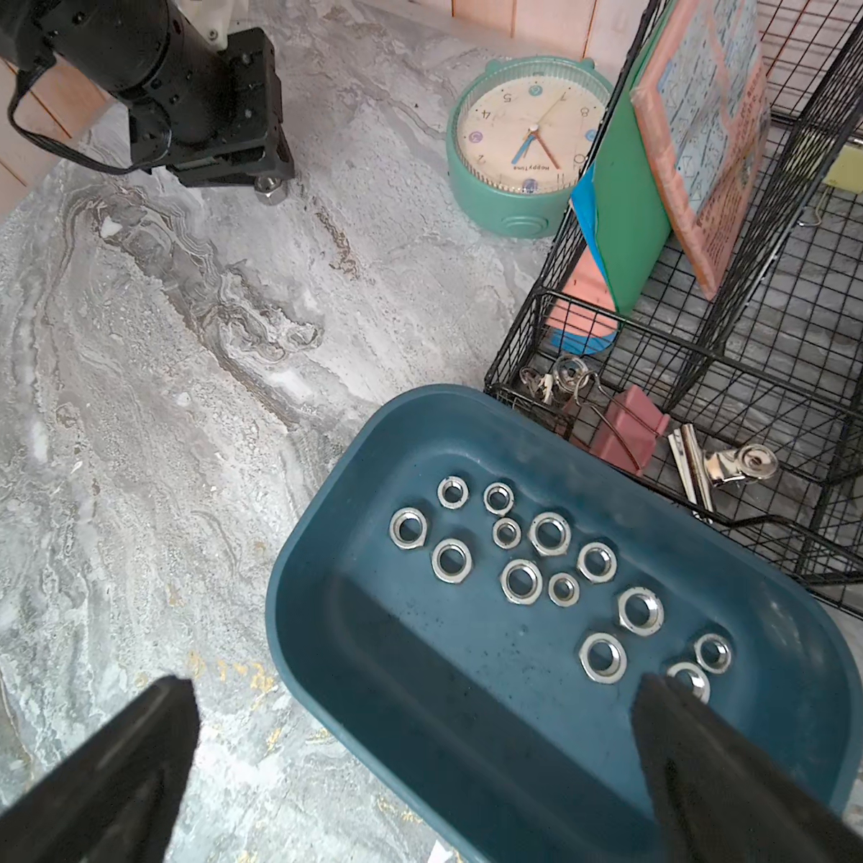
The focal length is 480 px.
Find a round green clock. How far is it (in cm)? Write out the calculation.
Location: (526, 118)
Endpoints: (482, 226), (551, 57)
Apparent size = sqrt((551 - 482)^2 + (226 - 57)^2) = 183 px
Actual size: about 12.8 cm
Distance = focal length * actual size / apparent size = 480 * 12.8 / 183 = 33.6 cm
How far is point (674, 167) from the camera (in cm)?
26.3
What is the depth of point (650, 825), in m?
0.242
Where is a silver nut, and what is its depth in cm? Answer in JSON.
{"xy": [607, 675], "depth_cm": 25.7}
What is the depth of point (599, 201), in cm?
23.1
